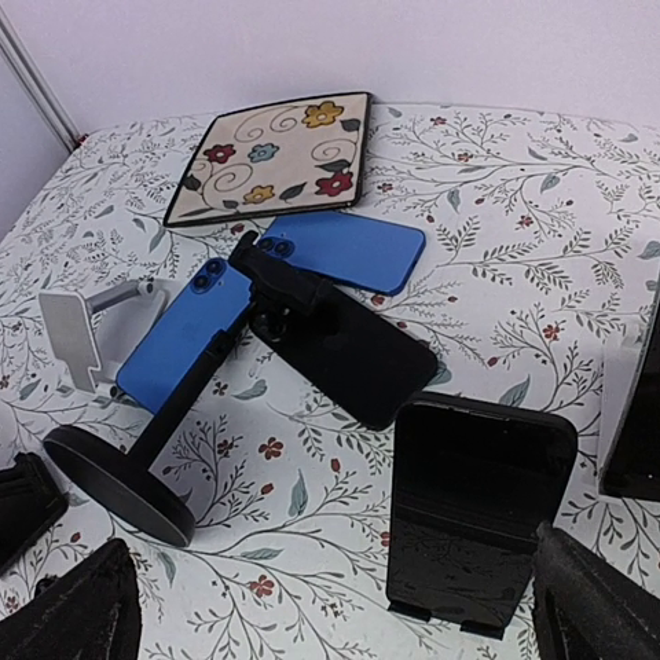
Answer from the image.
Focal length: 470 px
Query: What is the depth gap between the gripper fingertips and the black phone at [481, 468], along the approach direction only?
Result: To be level with the black phone at [481, 468], the gripper must still advance 6.7 centimetres.
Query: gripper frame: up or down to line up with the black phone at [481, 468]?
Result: In gripper coordinates, the vertical direction toward the black phone at [481, 468] is down.
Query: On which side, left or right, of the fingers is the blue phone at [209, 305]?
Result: With the gripper as reference, the blue phone at [209, 305] sits to the left.
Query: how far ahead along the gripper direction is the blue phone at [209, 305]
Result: Only counting the approach direction, the blue phone at [209, 305] is forward of the fingertip plane by 29.8 centimetres.
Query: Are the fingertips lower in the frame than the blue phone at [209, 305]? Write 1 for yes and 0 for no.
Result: 1.
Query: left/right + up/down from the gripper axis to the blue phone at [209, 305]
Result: Aligning the claw with the blue phone at [209, 305] in the tool frame takes 10.1 centimetres to the left and 6.2 centimetres down.
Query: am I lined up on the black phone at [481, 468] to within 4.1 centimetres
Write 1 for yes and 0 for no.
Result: 0
